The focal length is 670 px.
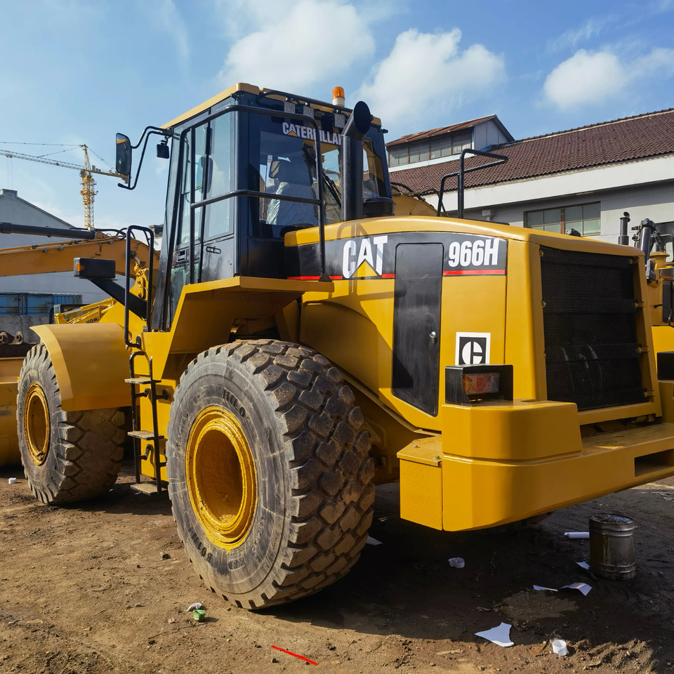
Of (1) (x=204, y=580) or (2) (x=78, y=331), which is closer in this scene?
(1) (x=204, y=580)

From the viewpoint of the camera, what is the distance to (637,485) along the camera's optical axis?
11.1ft

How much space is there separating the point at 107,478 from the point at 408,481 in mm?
3394

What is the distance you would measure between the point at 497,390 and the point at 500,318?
0.43 metres

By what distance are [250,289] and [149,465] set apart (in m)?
1.92

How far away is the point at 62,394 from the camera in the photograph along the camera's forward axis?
5359 mm

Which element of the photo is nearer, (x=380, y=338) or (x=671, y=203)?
(x=380, y=338)

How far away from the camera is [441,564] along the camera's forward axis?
169 inches

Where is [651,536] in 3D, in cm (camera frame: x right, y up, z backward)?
(235, -148, -499)

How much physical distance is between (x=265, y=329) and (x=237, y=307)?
0.99 feet

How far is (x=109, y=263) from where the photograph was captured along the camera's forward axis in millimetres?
5461

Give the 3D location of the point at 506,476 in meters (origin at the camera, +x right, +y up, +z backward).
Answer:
(0.73, -0.60, -2.87)

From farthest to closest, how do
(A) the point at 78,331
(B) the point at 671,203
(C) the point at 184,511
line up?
(B) the point at 671,203 → (A) the point at 78,331 → (C) the point at 184,511

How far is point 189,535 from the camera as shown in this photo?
3.95 metres

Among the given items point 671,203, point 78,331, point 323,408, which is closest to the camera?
point 323,408

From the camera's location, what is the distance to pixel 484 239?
3.40 meters

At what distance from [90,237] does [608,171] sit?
19.3m

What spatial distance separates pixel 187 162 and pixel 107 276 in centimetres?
118

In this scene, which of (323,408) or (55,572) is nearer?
(323,408)

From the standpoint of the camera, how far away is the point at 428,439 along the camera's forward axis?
342 cm

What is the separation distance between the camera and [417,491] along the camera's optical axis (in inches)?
124

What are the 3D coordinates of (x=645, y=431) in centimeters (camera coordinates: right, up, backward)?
(174, -53, -377)

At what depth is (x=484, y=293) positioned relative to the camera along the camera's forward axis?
11.0 feet
